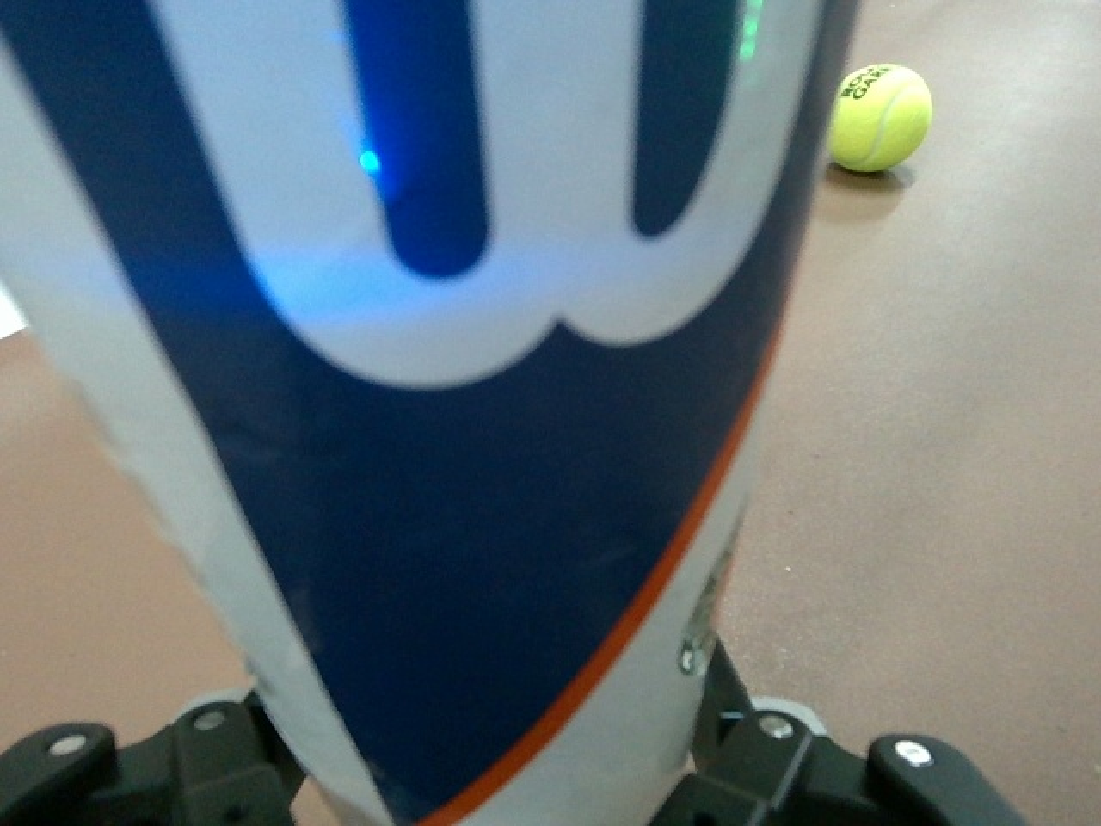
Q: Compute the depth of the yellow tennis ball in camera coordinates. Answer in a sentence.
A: That's 42.2 cm.
